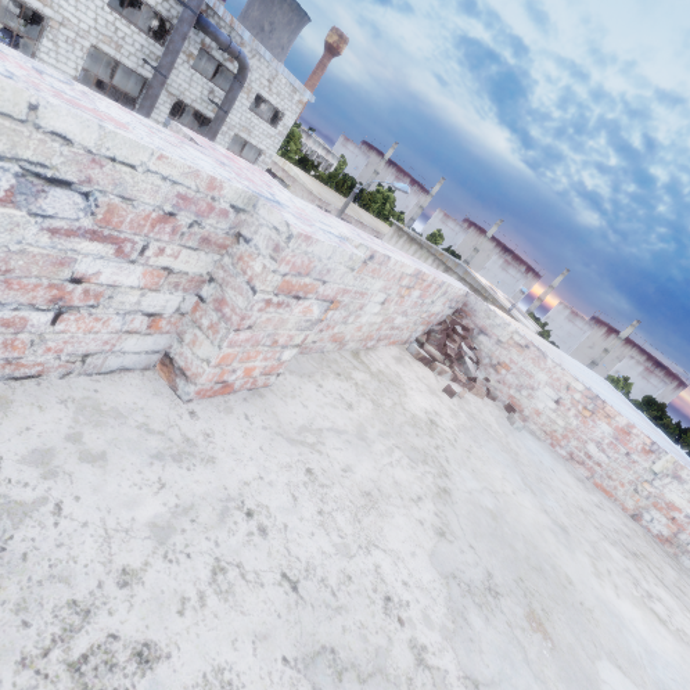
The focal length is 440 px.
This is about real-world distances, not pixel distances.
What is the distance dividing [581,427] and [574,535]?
215cm

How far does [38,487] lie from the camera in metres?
1.09

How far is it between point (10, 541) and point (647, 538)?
5686 mm

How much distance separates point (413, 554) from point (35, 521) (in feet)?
4.58

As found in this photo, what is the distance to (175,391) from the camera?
1.72 meters

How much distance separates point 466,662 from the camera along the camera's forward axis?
152 centimetres

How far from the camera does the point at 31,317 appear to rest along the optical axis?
1.19 m

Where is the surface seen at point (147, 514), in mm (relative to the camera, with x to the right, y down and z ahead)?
(-556, 480, 1219)

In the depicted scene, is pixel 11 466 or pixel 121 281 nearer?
pixel 11 466

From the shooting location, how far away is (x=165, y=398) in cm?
167

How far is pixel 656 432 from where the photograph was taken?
1007cm

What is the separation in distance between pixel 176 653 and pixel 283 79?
30397 mm

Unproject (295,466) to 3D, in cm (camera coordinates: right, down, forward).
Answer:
(-21, 51, 183)

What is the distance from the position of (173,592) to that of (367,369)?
2.43 m

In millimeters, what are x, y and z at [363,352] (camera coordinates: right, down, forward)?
(153, 71, 3671)

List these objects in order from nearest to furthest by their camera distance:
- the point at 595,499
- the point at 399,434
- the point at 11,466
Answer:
the point at 11,466
the point at 399,434
the point at 595,499

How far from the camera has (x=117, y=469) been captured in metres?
1.28

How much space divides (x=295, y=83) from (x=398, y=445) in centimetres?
2943

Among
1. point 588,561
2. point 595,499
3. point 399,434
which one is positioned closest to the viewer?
point 399,434

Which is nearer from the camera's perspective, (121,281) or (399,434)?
(121,281)

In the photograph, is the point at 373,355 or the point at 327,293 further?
the point at 373,355

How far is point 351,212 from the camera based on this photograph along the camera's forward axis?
59683mm

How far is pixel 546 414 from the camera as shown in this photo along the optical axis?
528cm
